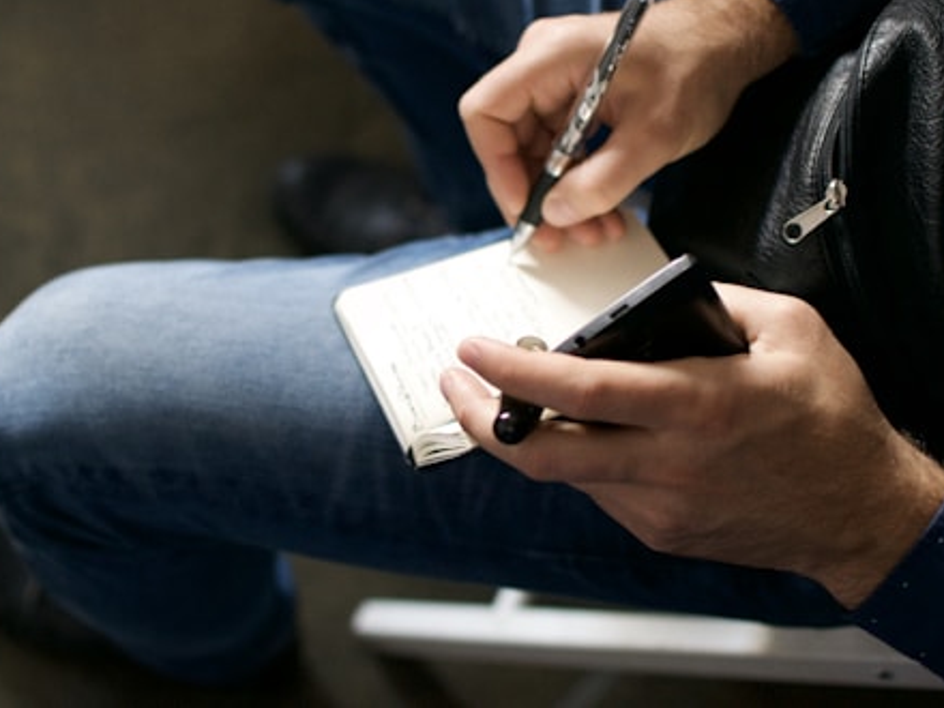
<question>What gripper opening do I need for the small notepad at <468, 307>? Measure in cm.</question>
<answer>Around 8.7 centimeters</answer>
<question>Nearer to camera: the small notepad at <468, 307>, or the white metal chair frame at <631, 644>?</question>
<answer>The small notepad</answer>
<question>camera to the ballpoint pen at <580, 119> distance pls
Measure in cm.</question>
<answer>Around 73.8 centimeters</answer>
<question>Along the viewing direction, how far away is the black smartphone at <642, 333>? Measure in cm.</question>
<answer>Around 64.7 centimeters</answer>
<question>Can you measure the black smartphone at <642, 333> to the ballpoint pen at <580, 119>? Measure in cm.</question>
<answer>Around 13.0 centimeters</answer>
